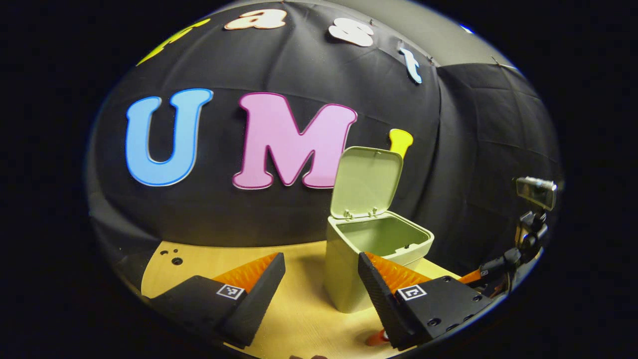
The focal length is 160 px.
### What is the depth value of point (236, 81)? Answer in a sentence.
Point (236, 81) sits about 0.278 meters away.

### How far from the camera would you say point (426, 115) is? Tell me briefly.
0.605 meters from the camera.

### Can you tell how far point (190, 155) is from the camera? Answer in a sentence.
I'd say 0.298 meters.

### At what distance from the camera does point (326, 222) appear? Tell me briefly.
Roughly 0.591 meters.

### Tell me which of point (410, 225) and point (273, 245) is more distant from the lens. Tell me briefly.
Probably point (273, 245).

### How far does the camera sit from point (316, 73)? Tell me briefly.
0.358 meters from the camera.

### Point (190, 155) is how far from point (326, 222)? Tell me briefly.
About 0.519 meters apart.

